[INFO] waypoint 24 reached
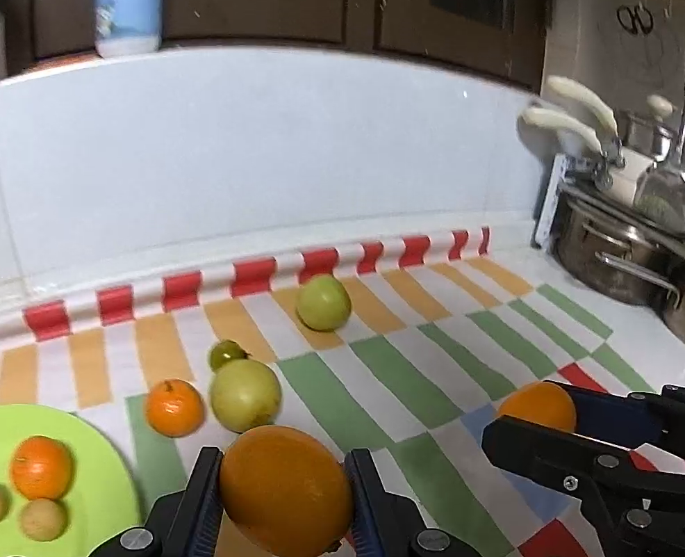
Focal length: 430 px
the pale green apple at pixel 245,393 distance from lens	25.8 cm
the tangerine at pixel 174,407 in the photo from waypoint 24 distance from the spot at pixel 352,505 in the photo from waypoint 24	19.2 cm
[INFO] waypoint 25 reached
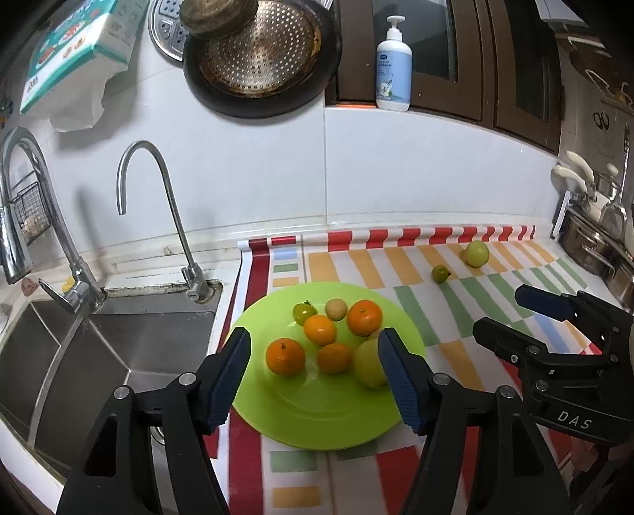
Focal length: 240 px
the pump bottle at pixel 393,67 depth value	27.3 cm
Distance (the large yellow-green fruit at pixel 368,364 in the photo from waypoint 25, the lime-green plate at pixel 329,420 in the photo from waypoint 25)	6.3 cm
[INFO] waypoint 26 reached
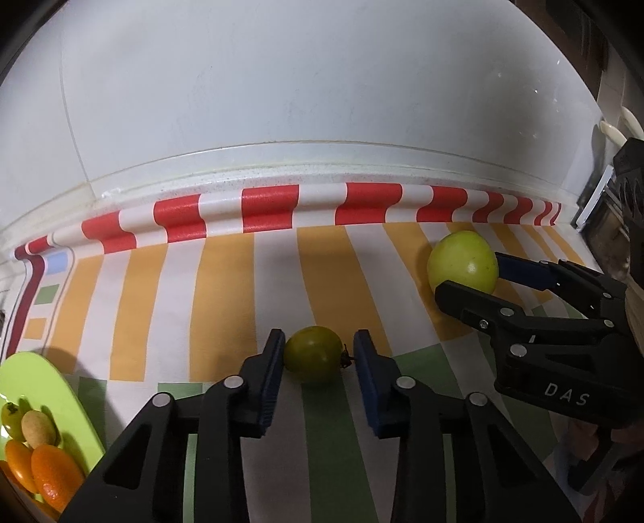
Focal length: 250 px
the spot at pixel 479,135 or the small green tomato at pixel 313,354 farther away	the spot at pixel 479,135
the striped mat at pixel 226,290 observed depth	14.6 cm
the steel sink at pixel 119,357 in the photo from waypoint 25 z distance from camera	26.8 cm
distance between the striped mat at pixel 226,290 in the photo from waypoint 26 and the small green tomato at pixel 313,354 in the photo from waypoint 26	7.4 cm
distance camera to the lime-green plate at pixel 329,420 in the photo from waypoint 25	18.9 cm
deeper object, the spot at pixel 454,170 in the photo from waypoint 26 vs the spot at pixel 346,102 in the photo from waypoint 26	the spot at pixel 454,170 in the photo from waypoint 26
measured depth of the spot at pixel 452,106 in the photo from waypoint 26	14.4 cm
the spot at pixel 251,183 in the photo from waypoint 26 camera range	15.4 cm
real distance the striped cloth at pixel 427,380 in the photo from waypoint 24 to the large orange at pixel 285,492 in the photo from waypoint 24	27.2 cm
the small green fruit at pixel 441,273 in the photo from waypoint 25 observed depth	34.4 cm
